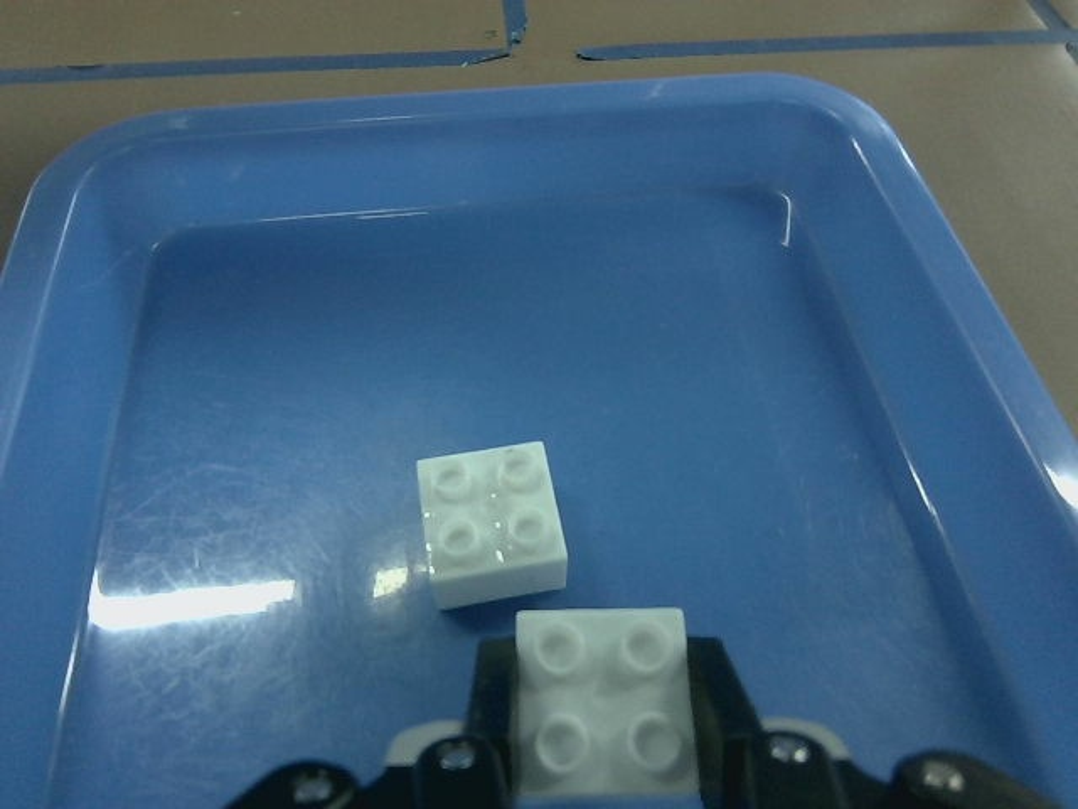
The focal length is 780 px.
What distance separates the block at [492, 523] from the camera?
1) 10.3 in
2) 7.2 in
2)

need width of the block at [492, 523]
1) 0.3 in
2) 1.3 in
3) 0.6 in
2)

